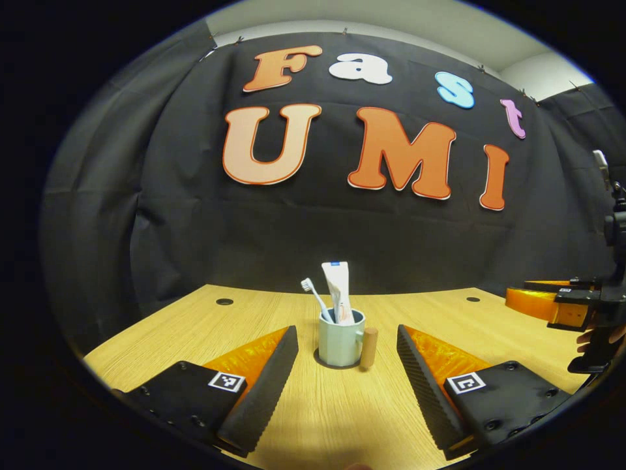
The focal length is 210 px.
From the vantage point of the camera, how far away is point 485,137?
0.541 m

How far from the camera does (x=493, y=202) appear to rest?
1.949ft

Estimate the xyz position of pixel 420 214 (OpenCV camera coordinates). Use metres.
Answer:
(0.357, -0.082, 0.632)

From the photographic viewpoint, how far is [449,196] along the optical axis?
61.0 cm

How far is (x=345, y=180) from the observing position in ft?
2.049

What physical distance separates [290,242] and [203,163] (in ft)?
1.514

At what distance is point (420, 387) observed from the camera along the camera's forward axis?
2.78 inches

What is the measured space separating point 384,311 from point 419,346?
0.527m

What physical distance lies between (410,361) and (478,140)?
89.9 cm

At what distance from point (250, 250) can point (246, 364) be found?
0.625 m

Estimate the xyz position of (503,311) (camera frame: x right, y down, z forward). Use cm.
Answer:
(64.5, 30.3, 44.8)

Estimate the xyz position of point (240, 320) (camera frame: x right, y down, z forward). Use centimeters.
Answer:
(-20.2, 25.1, 48.9)

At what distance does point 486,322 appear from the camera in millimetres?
403

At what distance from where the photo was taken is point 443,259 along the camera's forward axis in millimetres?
656

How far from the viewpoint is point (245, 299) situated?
634 millimetres

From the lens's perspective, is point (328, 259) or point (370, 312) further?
point (328, 259)

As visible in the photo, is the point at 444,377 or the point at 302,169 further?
the point at 302,169

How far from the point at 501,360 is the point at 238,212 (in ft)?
2.861

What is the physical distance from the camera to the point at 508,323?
361 millimetres

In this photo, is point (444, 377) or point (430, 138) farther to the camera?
point (430, 138)

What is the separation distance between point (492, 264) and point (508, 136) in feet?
2.264
